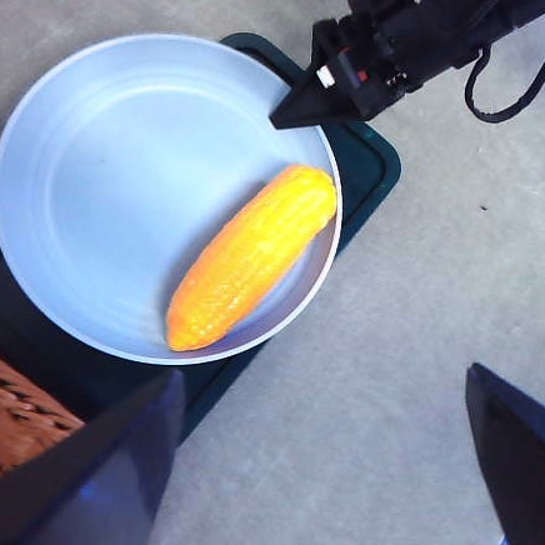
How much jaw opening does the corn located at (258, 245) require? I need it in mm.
Roughly 46 millimetres

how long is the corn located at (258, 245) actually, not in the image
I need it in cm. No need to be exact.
Roughly 14 centimetres

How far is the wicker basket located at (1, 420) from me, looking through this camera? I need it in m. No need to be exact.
Roughly 0.29 metres

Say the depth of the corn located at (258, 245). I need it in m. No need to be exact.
Roughly 0.33 metres

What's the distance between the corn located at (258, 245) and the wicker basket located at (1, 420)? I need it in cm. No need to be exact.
Roughly 16 centimetres

